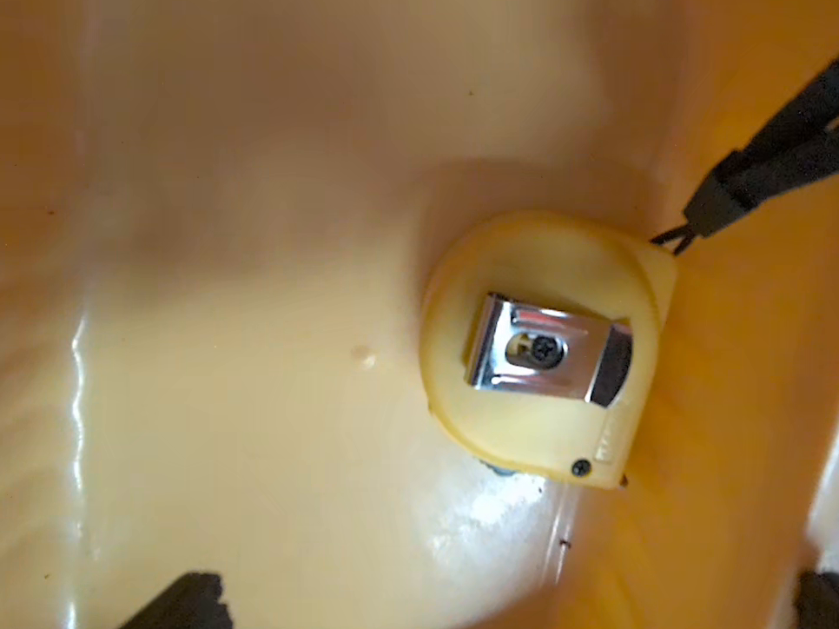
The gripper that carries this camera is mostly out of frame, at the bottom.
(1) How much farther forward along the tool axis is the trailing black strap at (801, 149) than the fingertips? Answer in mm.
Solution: ~28 millimeters.
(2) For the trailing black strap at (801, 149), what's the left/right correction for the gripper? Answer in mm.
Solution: Right by 48 millimeters.
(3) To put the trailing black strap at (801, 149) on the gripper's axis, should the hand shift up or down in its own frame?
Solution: Up.
